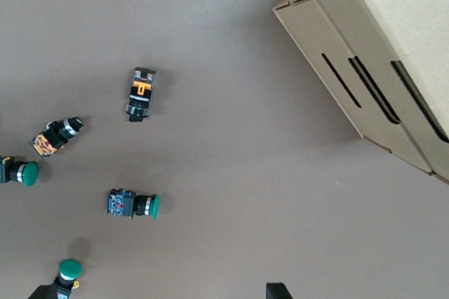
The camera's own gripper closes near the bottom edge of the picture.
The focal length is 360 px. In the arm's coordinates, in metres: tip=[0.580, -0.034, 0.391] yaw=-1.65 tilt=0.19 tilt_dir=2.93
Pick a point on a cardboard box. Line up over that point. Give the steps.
Cardboard box: at (383, 10)
Where the gripper would land: (182, 121)
Error right in the image ≈ 0.154 m
Error up in the image ≈ 0.132 m
Image right, in the arm's axes = (cos(yaw), sin(yaw)) = (cos(-1.65), sin(-1.65)) = (-0.079, -0.997)
Image up, in the arm's axes = (-sin(yaw), cos(yaw)) = (0.997, -0.079)
Move = error right · image right + error up · image up = 0.154 · (-0.079, -0.997) + 0.132 · (0.997, -0.079) = (0.119, -0.164) m
New position = tip + move = (0.580, -0.034) + (0.119, -0.164) = (0.699, -0.198) m
Distance to move = √(0.119² + (-0.164)²) = 0.203 m
Lined up to begin with (within 0.02 m)? 0.203 ≥ 0.02, so no
